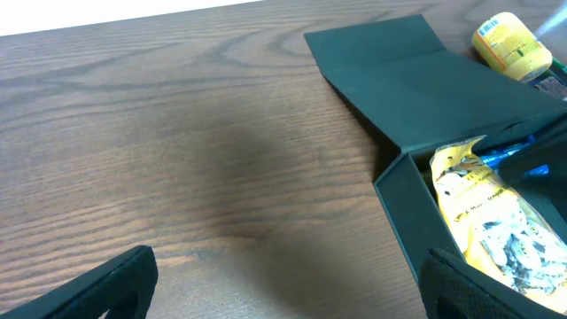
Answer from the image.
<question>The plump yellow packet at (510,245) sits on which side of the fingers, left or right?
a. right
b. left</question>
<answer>a</answer>
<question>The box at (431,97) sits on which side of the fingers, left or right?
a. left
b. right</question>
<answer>b</answer>
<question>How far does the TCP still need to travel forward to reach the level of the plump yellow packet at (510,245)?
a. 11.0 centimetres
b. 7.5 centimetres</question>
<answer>a</answer>
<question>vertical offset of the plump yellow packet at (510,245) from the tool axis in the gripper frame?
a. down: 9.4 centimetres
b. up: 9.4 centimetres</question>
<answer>a</answer>
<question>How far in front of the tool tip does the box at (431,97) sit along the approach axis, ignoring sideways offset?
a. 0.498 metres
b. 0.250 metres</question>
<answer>b</answer>
